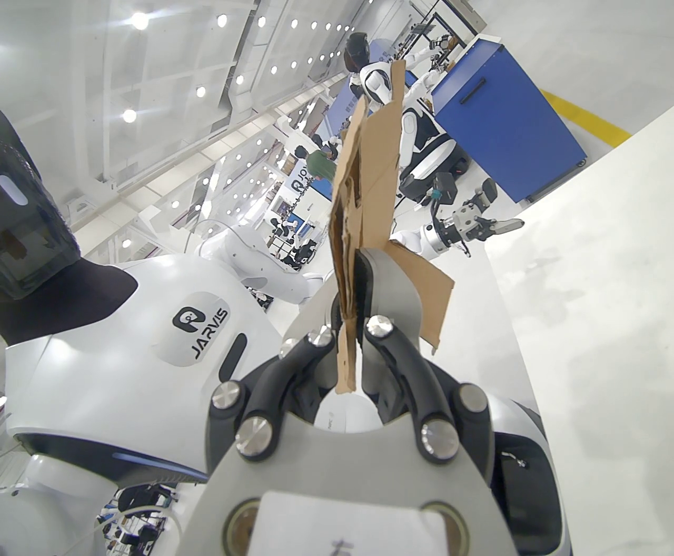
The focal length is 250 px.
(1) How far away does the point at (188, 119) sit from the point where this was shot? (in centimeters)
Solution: 465.4 centimeters
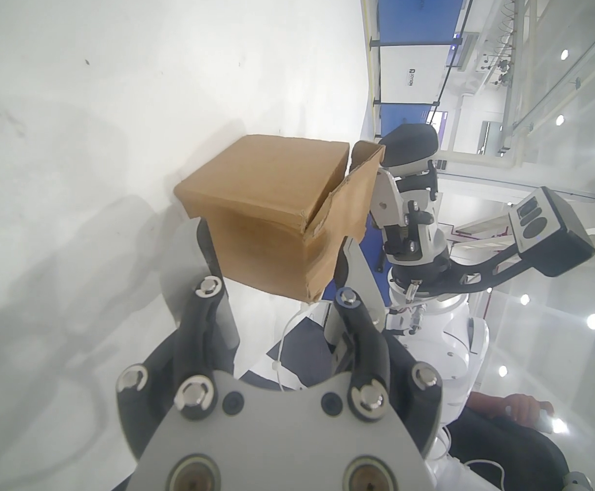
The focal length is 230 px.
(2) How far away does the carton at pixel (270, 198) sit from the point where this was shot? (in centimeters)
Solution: 11.3 centimeters
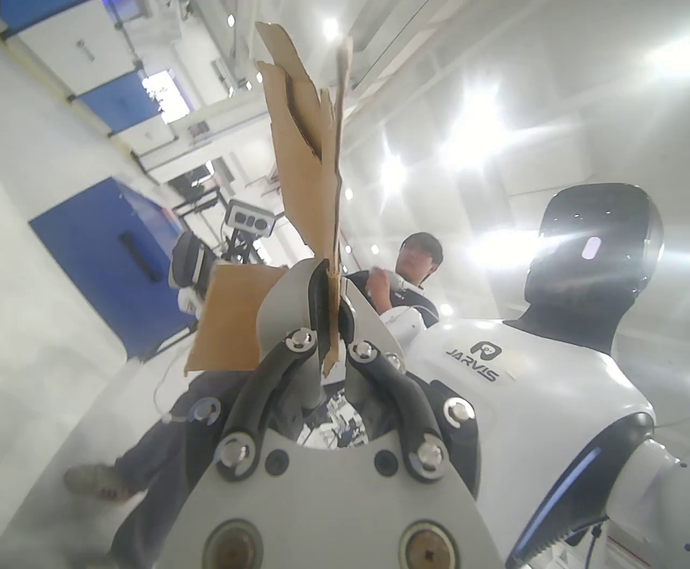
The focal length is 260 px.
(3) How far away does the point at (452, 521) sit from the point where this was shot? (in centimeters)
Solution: 5.0 centimeters
